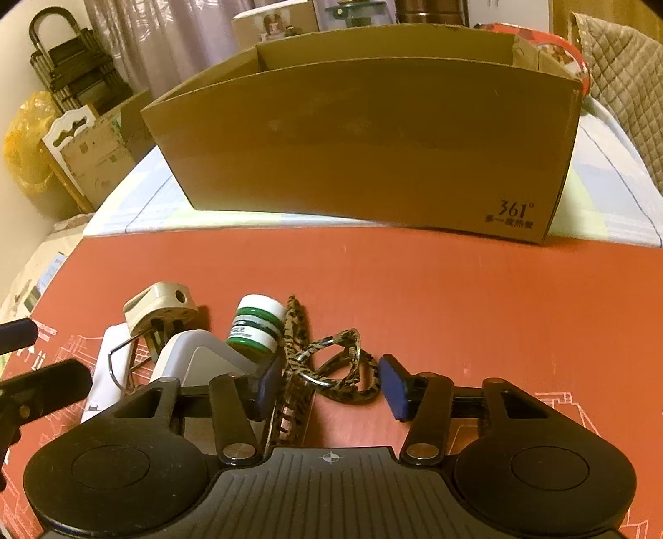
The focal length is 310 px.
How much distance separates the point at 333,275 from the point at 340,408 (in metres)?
0.095

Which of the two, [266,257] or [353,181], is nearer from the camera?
[353,181]

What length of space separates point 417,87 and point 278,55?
28.8 centimetres

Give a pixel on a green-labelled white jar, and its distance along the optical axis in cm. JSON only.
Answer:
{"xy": [256, 323], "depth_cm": 16.7}

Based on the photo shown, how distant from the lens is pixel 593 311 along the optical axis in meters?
0.153

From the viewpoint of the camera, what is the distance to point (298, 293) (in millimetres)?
212

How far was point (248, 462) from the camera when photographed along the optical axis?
53mm

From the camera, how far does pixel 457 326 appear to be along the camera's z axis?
6.82 inches

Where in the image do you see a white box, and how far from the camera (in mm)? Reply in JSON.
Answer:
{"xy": [197, 356], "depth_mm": 122}

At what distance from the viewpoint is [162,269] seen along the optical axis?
0.262 metres

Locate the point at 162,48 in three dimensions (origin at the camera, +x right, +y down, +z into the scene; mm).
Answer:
(-870, -1168, 1145)

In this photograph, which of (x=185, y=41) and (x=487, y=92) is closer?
(x=487, y=92)

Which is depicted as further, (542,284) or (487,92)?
(542,284)

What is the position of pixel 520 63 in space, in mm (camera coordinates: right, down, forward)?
(184, -206, 213)

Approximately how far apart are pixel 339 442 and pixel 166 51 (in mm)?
1820

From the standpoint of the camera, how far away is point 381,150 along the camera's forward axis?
19.0 centimetres

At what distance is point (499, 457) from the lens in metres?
0.048

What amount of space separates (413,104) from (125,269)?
0.302 m

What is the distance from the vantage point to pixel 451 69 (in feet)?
0.429
